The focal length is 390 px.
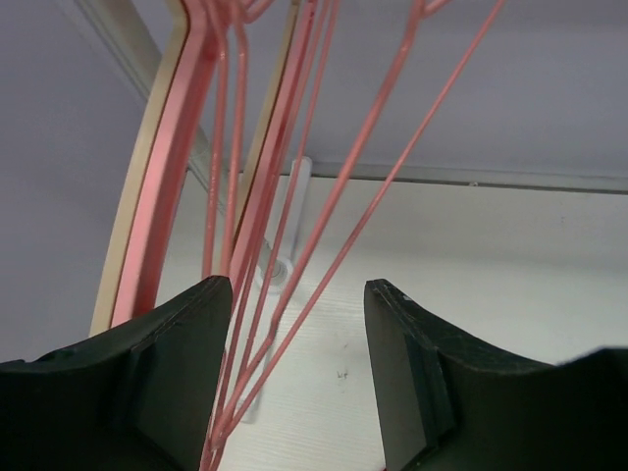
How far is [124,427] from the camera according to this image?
0.07 meters

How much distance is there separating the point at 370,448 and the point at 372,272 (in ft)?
0.73

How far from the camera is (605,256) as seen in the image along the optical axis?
1.663ft

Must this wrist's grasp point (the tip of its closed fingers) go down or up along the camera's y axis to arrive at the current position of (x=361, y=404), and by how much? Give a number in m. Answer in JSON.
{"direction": "down", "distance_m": 0.188}

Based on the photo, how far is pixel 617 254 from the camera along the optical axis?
50.6 centimetres

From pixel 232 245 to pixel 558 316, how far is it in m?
0.46

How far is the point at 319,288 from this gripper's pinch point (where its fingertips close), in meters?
0.38

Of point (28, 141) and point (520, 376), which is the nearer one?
point (520, 376)

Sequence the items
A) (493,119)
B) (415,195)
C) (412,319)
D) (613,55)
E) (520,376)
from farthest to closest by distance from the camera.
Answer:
(415,195) > (493,119) > (613,55) > (412,319) > (520,376)

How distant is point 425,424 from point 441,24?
401 mm

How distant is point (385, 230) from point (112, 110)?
1.321 feet

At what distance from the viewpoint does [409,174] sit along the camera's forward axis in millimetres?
592

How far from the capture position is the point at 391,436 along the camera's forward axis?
103mm

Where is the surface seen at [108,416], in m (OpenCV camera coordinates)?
(-0.032, 0.028, 0.061)

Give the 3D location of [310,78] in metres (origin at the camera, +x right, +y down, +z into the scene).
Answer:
(0.001, -0.193, 0.454)

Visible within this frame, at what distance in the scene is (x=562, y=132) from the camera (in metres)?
0.49

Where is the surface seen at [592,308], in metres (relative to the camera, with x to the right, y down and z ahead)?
(0.361, 0.086, 0.485)

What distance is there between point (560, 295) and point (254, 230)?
1.511 ft

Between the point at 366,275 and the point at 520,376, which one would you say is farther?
the point at 366,275

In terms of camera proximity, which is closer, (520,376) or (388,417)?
(520,376)

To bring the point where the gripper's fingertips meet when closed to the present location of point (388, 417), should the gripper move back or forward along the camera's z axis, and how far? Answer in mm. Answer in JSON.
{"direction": "back", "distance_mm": 44}

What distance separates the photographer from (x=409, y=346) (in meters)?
0.08

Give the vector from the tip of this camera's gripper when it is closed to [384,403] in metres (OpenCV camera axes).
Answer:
(0.027, 0.031, -0.038)

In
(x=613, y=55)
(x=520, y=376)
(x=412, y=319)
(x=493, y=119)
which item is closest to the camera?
(x=520, y=376)

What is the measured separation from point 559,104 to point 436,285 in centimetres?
26.2

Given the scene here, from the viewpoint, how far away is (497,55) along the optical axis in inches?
15.53

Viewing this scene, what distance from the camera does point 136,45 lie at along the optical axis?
0.16 m
